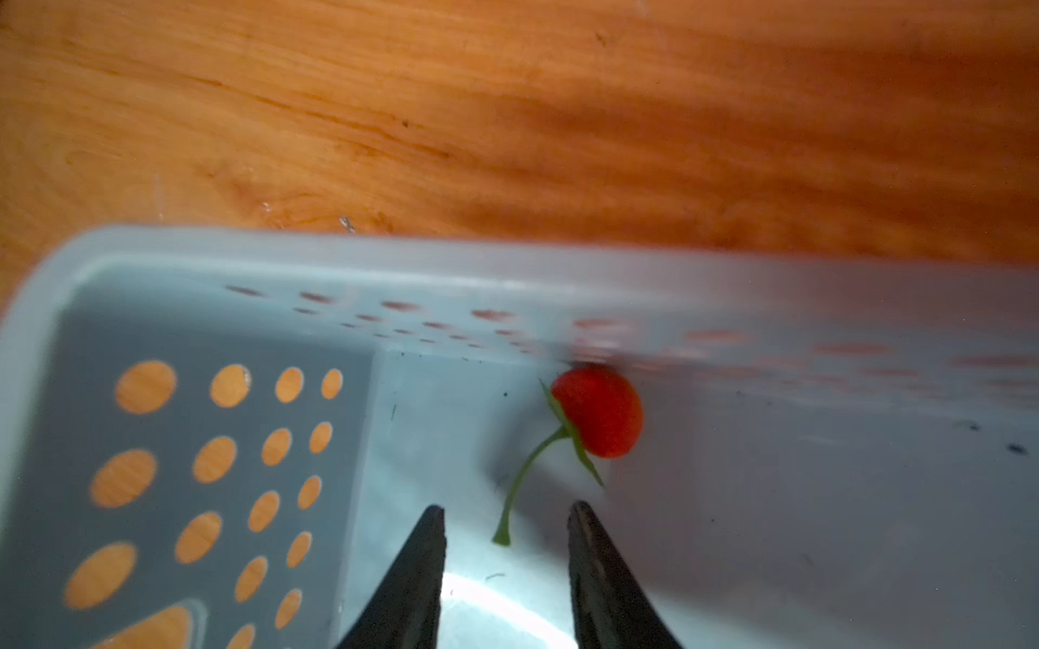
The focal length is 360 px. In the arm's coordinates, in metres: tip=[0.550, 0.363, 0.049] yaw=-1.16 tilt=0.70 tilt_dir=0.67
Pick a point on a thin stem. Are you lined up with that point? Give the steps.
Thin stem: pixel (528, 472)
Going straight down, the gripper lands at: (526, 505)
Error right in the picture ≈ 0.000 m
Error up in the picture ≈ 0.009 m
Picture right, in the arm's axes = (cos(yaw), sin(yaw)) = (cos(-1.16), sin(-1.16)) = (0.399, -0.917)
Picture up, in the arm's axes = (-sin(yaw), cos(yaw)) = (0.917, 0.399)
Move = error right * picture right + error up * picture up = 0.000 * (0.399, -0.917) + 0.009 * (0.917, 0.399) = (0.008, 0.004) m
Goal = tip + move = (0.550, 0.363) + (0.008, 0.004) = (0.558, 0.367) m
Length of the move = sqrt(0.008^2 + 0.004^2) = 0.009 m
Lined up (within 0.02 m)? 0.009 < 0.02, so yes
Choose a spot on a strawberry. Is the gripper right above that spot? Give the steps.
Strawberry: pixel (601, 412)
Going straight down, the gripper lands at: (526, 505)
Error right in the picture ≈ 0.024 m
Error up in the picture ≈ 0.027 m
Picture right, in the arm's axes = (cos(yaw), sin(yaw)) = (cos(-1.16), sin(-1.16)) = (0.399, -0.917)
Picture up, in the arm's axes = (-sin(yaw), cos(yaw)) = (0.917, 0.399)
Move = error right * picture right + error up * picture up = 0.024 * (0.399, -0.917) + 0.027 * (0.917, 0.399) = (0.034, -0.011) m
Goal = tip + move = (0.550, 0.363) + (0.034, -0.011) = (0.584, 0.352) m
Length of the move = sqrt(0.034^2 + (-0.011)^2) = 0.036 m
Lined up (within 0.02 m)? 0.036 >= 0.02, so no
